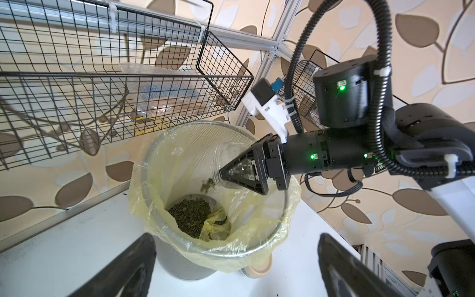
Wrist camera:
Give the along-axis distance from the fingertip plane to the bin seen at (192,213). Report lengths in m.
0.292 m

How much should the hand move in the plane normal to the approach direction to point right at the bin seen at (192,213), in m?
Left: 0.129 m, down: 0.292 m

